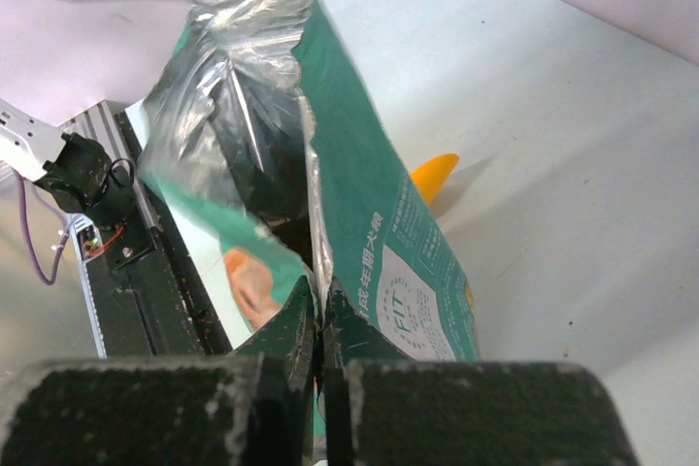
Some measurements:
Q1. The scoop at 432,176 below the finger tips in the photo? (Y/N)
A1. N

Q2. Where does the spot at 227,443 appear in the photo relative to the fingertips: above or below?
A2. below

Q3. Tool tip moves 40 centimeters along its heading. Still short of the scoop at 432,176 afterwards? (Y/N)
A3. N

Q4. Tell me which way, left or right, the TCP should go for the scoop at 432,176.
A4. right

